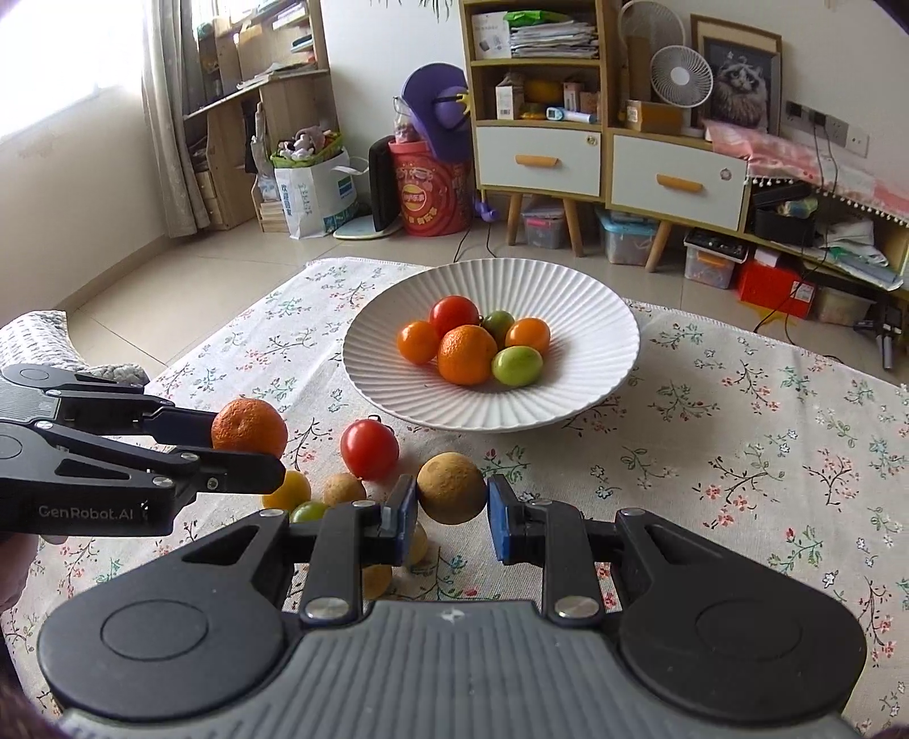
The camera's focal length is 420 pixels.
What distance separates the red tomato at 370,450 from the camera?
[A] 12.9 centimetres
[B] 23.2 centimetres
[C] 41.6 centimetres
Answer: B
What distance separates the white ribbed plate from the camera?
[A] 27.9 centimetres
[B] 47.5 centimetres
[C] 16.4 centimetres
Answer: A
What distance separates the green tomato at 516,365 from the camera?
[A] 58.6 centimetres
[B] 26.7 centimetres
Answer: B
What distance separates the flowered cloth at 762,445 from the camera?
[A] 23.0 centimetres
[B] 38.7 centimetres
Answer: A
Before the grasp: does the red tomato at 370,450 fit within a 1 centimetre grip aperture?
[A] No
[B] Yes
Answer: A
